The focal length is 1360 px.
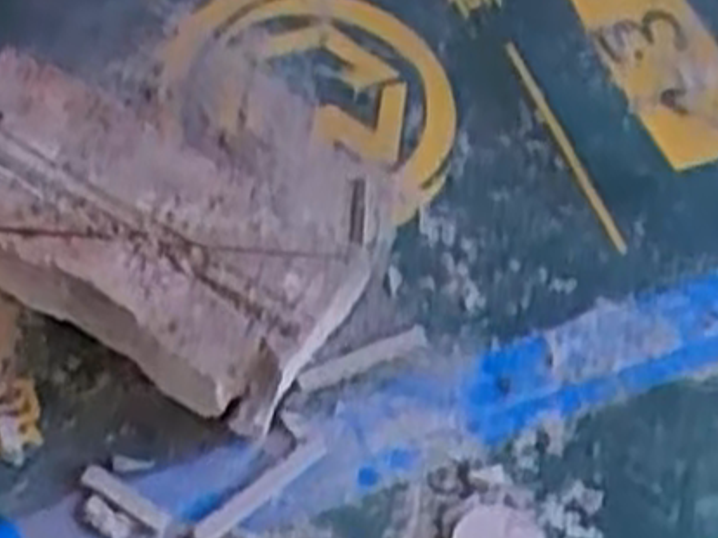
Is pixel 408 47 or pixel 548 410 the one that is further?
pixel 408 47

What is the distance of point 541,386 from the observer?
0.692 m

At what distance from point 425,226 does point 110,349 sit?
0.581ft

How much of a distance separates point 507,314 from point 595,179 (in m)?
0.100

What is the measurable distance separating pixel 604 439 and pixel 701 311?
0.098 m

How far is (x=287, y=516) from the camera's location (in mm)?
633

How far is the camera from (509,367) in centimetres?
69.2

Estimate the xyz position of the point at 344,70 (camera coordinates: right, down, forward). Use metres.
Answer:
(-0.008, -0.110, 0.752)

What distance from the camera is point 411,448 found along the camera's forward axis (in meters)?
0.660

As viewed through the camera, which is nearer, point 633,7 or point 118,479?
point 118,479

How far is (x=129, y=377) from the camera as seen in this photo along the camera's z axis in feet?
2.155

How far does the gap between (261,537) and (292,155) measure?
0.208 metres

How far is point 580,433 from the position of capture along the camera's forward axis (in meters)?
0.676

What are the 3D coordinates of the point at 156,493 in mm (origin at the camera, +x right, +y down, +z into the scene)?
(-93, 104, 629)

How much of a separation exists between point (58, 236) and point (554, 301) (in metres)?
0.258

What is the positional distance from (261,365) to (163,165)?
112mm

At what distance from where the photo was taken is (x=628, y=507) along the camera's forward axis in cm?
66.0

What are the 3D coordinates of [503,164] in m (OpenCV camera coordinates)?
(0.078, -0.057, 0.751)

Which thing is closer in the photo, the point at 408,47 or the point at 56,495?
the point at 56,495

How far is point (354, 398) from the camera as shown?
67.1cm

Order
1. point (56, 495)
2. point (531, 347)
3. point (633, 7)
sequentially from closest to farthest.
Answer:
point (56, 495) → point (531, 347) → point (633, 7)

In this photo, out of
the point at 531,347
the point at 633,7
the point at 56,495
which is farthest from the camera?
the point at 633,7

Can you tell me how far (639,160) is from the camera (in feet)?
2.449
